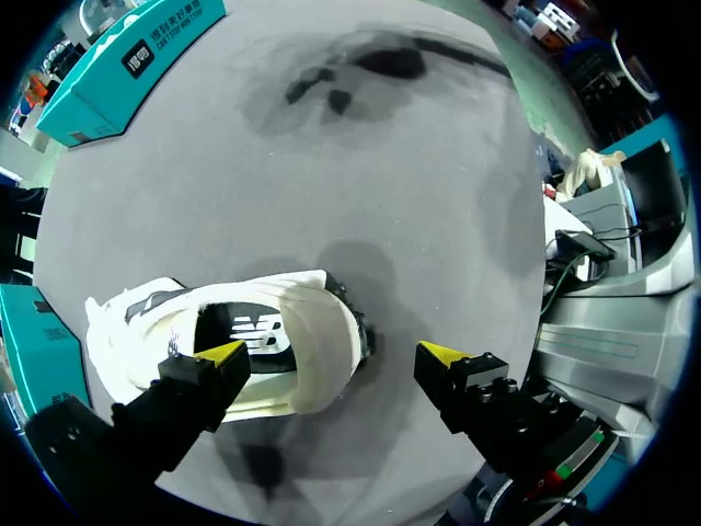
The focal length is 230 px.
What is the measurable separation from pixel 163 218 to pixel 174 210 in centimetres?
1.6

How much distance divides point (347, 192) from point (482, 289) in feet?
0.552

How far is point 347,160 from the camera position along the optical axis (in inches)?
8.21

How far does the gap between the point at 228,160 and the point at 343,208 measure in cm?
12.9

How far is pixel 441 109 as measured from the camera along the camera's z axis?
0.742ft

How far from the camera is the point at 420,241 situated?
20.7 centimetres

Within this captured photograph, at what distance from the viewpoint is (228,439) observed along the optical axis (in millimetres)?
172

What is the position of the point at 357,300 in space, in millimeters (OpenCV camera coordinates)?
(13, 33, 198)

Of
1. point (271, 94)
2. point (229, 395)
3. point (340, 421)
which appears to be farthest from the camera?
point (271, 94)

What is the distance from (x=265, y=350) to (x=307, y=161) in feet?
0.555

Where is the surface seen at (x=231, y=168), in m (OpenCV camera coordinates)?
(-0.110, -0.093, 0.199)

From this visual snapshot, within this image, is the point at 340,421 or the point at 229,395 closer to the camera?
the point at 229,395

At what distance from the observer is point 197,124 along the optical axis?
0.200 m

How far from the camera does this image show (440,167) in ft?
0.711

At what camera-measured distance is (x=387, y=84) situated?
223mm

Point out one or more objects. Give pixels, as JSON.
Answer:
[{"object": "shoe", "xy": [275, 351]}]

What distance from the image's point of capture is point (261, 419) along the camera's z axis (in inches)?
7.05

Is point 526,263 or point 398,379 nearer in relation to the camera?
point 398,379
